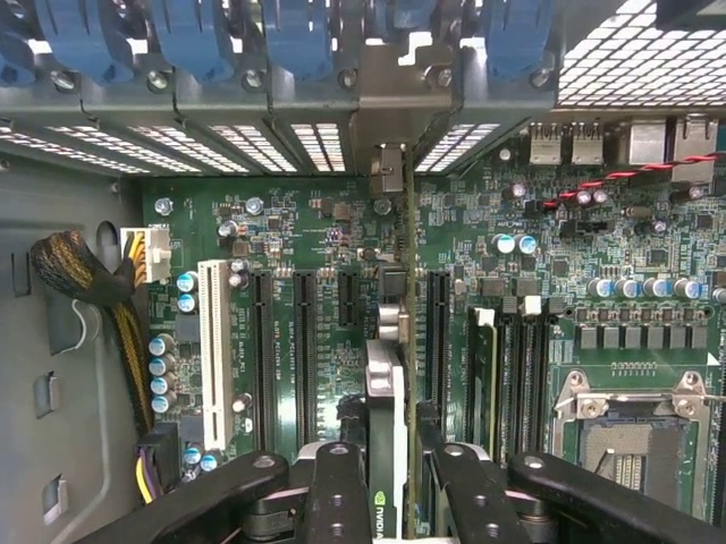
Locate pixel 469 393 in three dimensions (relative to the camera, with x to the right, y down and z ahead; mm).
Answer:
(51, 55, 212)

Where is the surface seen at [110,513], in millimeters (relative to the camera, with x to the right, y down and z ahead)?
(-108, 102, 190)

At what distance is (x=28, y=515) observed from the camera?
0.145 meters

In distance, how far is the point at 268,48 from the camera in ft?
0.275

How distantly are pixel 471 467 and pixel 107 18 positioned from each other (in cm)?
11.5

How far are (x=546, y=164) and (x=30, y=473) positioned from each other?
0.735ft

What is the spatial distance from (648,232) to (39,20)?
0.764ft

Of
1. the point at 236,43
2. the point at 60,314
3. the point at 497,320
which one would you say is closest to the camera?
the point at 236,43

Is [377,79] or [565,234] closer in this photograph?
[377,79]

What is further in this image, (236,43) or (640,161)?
(640,161)

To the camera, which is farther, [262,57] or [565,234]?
[565,234]

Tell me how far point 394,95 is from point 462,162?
0.082 m

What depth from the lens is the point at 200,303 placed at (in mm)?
196

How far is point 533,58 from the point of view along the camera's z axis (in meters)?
0.086

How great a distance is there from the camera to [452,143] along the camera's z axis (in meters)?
0.133

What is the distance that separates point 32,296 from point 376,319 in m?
0.133

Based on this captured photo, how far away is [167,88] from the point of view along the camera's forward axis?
0.313ft

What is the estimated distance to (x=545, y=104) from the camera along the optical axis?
9.7cm

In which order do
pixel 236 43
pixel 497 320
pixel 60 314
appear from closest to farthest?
pixel 236 43, pixel 60 314, pixel 497 320

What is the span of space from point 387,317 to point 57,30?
0.361 feet

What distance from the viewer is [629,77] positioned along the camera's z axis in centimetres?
13.6

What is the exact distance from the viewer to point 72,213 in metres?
0.166

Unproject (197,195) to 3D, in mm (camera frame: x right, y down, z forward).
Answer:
(-75, -38, 204)
